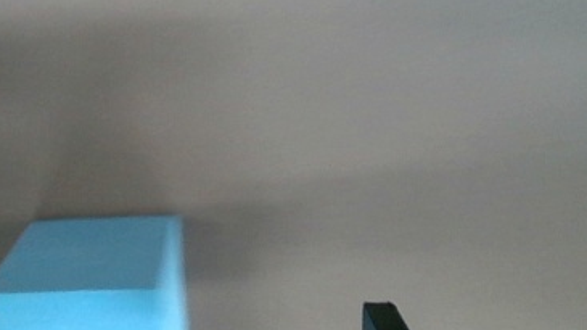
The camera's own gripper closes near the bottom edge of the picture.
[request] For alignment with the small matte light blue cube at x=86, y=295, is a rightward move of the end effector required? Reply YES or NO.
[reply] NO
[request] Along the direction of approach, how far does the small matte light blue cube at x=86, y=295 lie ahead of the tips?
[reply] Ignoring sideways offset, the small matte light blue cube at x=86, y=295 is ahead of the fingertips along the approach axis by 3.1 centimeters.
